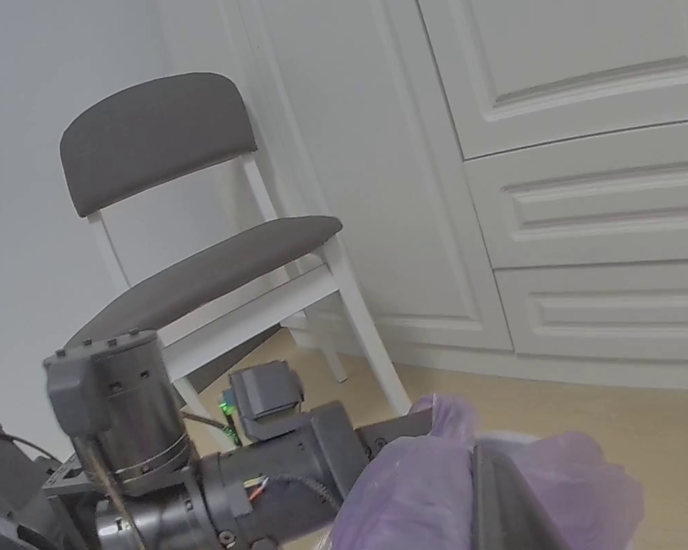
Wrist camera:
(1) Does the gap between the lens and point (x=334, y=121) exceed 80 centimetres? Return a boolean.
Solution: False
